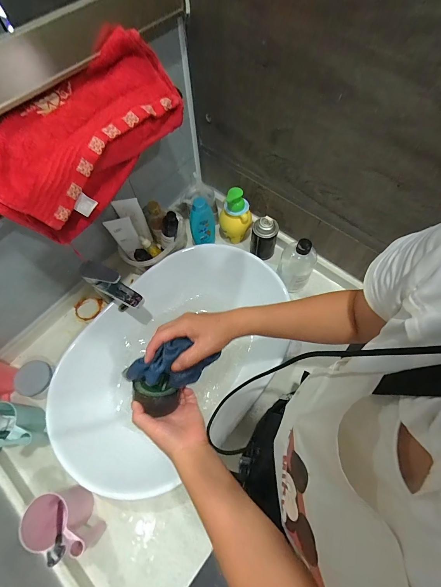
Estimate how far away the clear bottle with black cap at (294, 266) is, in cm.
64.7
